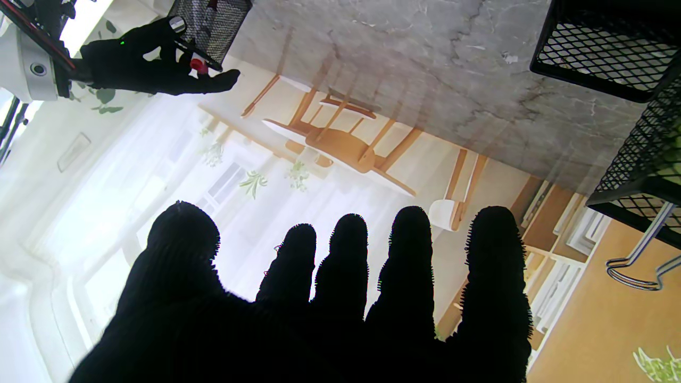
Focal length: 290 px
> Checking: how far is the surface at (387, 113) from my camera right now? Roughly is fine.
Estimated at 21 inches.
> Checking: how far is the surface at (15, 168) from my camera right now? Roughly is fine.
Estimated at 39 inches.
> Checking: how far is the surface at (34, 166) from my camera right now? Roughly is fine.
Estimated at 38 inches.
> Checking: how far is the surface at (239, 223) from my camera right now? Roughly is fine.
Estimated at 23 inches.
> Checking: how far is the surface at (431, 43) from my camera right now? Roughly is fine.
Estimated at 10 inches.
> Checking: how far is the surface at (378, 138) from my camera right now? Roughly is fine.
Estimated at 22 inches.
